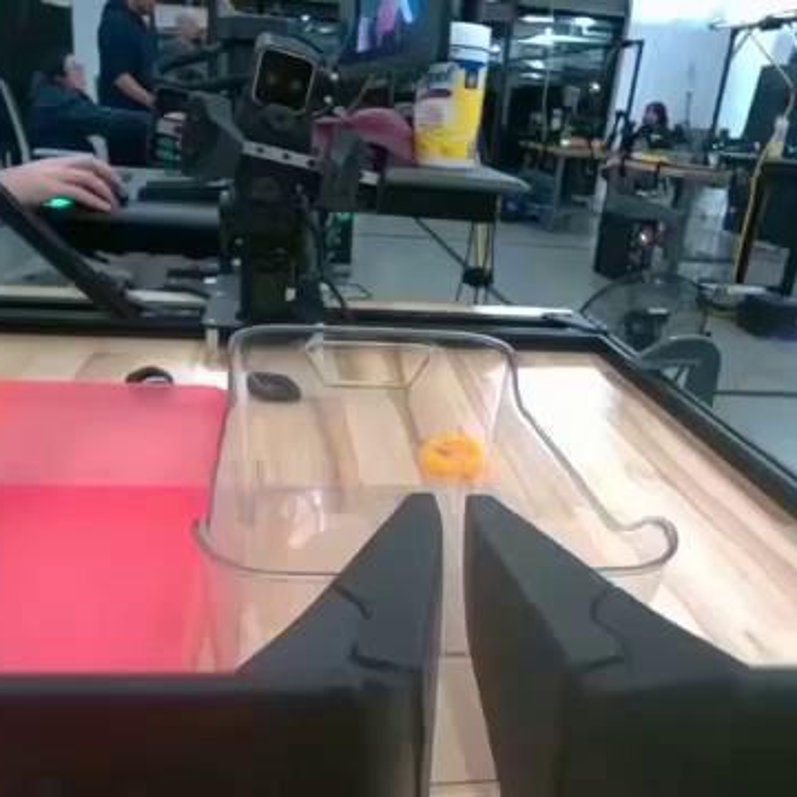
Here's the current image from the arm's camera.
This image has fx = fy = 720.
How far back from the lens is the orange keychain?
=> 52.7 cm
